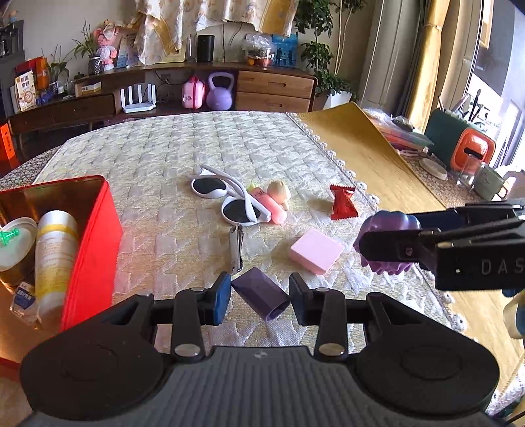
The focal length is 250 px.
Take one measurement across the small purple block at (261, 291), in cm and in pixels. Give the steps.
True size ≈ 2.2 cm
Edges: (248, 305), (272, 281)
Size in pixels = √((272 - 248)² + (305 - 281)²) = 34 px
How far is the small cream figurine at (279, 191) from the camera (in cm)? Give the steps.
True size ≈ 2.9 cm
Edges: (270, 182), (288, 200)
Size in pixels = √((288 - 270)² + (200 - 182)²) = 25 px
Distance from the camera = focal length · true size / size in pixels = 250 · 2.9 / 25 = 29.0 cm
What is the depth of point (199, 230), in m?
0.245
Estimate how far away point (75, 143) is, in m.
0.371
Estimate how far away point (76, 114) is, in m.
1.281
